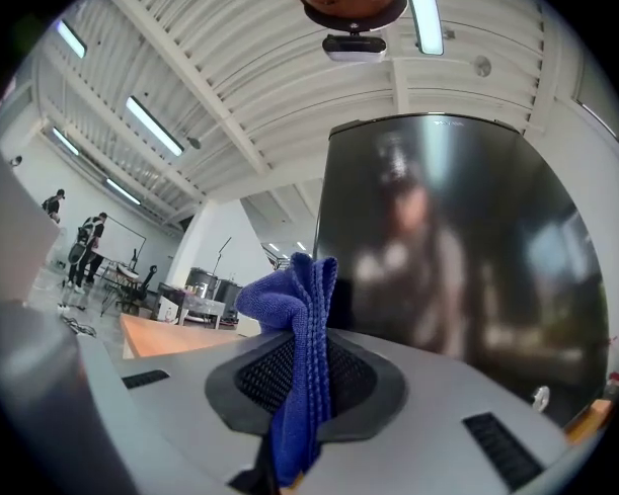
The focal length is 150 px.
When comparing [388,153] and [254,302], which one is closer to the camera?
[254,302]

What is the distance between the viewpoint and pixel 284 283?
0.11 metres

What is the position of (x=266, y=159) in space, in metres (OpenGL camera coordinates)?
(-0.655, 1.368, -2.148)

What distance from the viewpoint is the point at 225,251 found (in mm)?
3111

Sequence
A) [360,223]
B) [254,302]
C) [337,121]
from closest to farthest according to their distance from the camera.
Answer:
[254,302] → [360,223] → [337,121]

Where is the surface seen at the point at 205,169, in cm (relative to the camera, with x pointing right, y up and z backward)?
(-203.3, 154.5, -248.5)

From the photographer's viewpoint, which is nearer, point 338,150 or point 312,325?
point 312,325

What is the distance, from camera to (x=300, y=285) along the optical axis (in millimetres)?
104

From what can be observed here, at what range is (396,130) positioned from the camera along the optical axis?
0.17m

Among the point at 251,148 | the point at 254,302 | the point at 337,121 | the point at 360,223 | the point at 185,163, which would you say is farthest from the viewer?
the point at 185,163

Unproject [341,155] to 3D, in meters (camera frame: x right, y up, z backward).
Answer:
(0.046, 0.131, -0.197)

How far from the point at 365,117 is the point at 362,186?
1961mm

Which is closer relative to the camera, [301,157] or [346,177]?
[346,177]

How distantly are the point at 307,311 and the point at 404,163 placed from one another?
0.18 meters

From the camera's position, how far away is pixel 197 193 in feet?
9.56

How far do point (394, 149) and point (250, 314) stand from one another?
0.765 feet

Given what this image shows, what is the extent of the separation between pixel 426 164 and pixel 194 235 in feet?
10.89

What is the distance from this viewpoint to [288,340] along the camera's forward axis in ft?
0.27

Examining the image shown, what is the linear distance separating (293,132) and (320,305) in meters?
2.25

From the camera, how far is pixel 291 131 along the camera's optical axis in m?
1.71

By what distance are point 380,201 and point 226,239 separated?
353.7cm

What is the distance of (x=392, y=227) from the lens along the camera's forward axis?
124 millimetres

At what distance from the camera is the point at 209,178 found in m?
2.69
